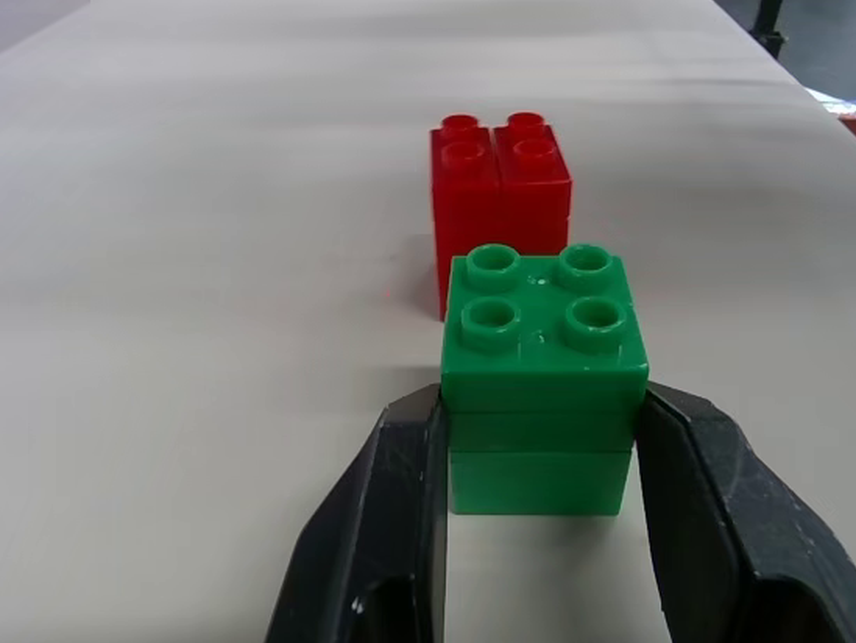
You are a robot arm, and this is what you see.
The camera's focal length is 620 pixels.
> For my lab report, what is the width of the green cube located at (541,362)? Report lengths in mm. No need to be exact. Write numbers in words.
thirty-one millimetres
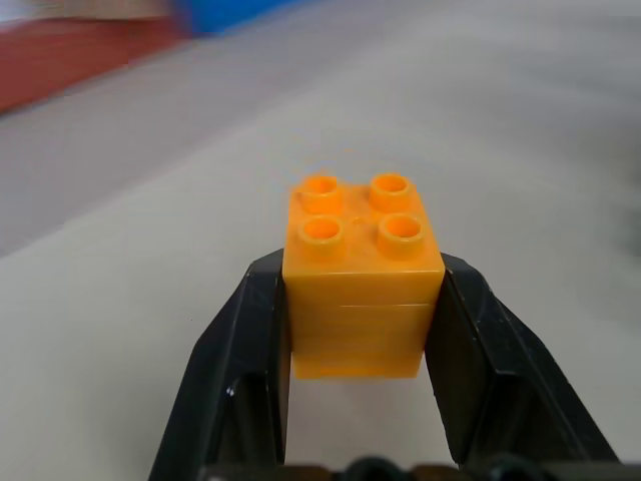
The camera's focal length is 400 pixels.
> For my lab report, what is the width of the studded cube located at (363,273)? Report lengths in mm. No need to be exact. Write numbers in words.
thirty millimetres
